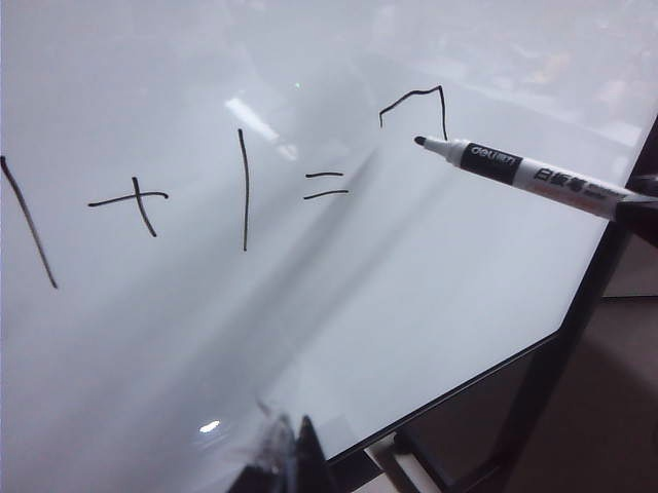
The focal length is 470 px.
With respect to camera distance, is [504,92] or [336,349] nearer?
[504,92]

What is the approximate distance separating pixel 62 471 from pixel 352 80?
0.911 feet

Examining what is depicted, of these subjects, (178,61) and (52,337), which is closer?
(178,61)

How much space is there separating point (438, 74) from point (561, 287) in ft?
1.19

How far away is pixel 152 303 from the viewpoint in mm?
246

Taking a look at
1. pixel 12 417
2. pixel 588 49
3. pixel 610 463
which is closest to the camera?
pixel 12 417

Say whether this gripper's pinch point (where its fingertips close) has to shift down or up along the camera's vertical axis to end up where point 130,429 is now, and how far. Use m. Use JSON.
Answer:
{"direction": "down", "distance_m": 0.074}

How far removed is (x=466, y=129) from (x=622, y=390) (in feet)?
4.44

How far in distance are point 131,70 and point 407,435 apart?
1.13 meters

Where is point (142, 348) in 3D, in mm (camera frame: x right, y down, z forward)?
(-108, 56, 258)

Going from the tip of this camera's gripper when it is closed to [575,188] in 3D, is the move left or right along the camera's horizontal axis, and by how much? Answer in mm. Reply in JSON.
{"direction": "right", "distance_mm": 117}

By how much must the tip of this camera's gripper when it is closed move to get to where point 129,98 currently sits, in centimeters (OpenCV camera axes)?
(-7.4, -9.8, 9.3)

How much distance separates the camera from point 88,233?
0.21 m

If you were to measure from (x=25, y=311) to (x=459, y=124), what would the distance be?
25.9 centimetres

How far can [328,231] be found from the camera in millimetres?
287

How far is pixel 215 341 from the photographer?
28.6 centimetres

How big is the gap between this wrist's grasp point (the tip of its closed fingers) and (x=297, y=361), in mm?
252

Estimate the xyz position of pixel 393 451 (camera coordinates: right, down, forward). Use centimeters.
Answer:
(13.8, 50.6, 116.3)

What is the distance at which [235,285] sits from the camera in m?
0.27

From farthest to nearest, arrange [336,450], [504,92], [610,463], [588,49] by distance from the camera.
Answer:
[610,463] → [336,450] → [588,49] → [504,92]

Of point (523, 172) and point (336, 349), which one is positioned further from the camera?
point (336, 349)

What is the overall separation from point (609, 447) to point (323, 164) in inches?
51.07

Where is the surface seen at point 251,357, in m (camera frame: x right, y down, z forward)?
(-0.058, 0.074, 0.312)

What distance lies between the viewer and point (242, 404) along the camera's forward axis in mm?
334

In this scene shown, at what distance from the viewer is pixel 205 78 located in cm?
20.0

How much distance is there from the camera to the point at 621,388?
1340 millimetres

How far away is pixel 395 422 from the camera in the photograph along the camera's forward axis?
0.49 meters
